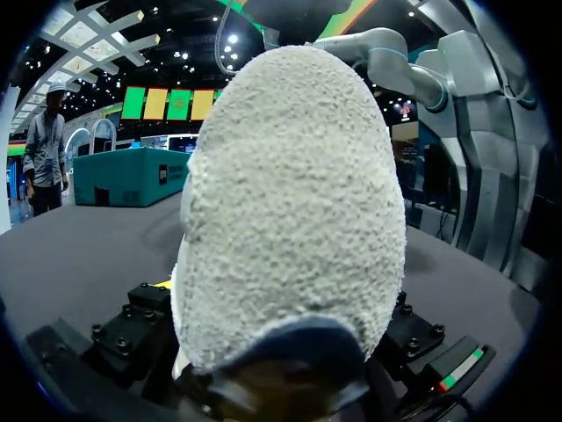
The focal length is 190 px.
- What's the camera's distance to the point at column 152, row 280?
- about 13.1 centimeters
- how far is it the point at column 183, row 171 to the point at column 147, row 131
- about 514.0 centimeters
- Depth order question: does the point at column 144, row 243 come after the point at column 399, row 116 going away from the camera?
- no
